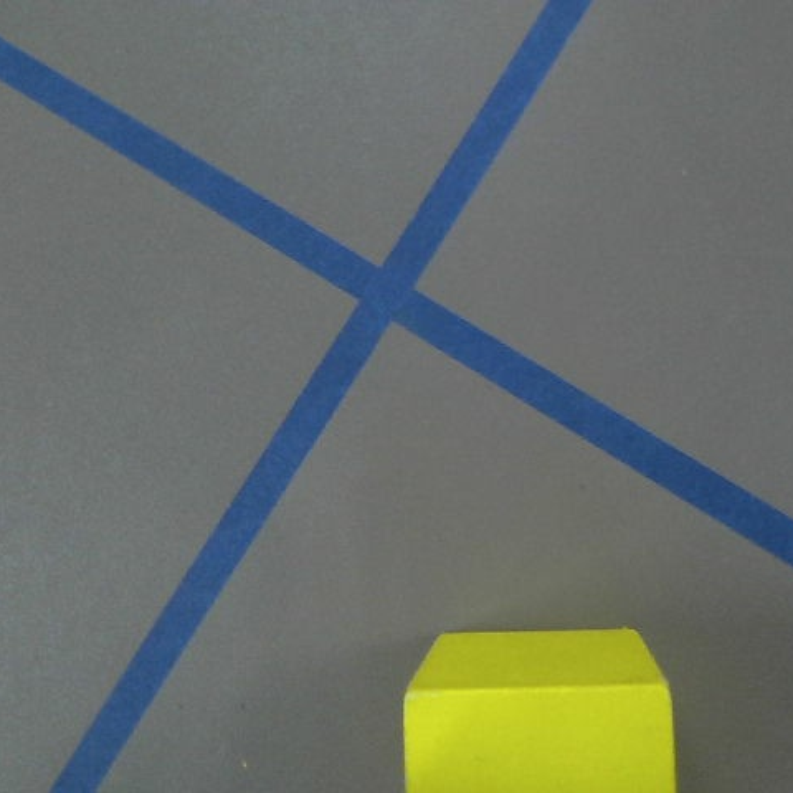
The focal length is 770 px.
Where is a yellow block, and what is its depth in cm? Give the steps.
Location: (527, 711)
Edge pixels: (405, 711), (671, 711)
Apparent size = 671 − 405 = 266 px
Physical size ≈ 4.8 cm
Depth = focal length × physical size / apparent size = 770 × 4.8 / 266 = 13.9 cm
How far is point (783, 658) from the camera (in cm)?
18.6
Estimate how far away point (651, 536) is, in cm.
18.9
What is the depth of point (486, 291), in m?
0.20
